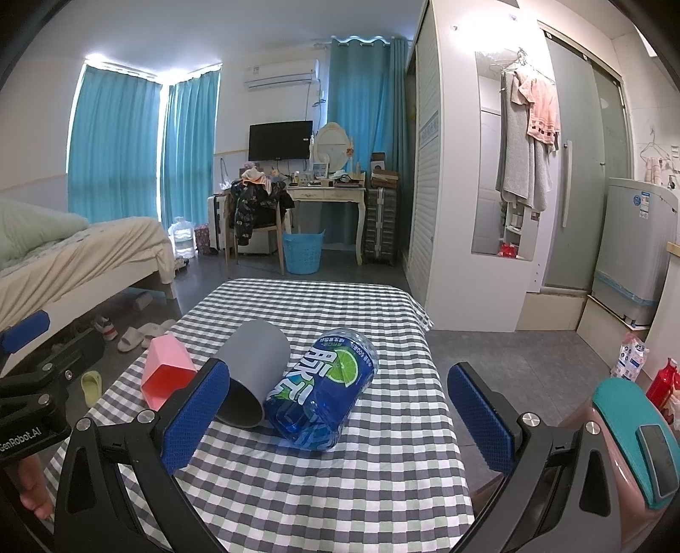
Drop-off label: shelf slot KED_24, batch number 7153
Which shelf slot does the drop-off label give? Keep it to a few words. KED_24
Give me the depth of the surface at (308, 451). Looks like 19.5cm.
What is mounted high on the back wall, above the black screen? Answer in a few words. A white air conditioner
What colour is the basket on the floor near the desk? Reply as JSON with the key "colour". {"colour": "blue"}
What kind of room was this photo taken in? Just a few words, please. A bedroom
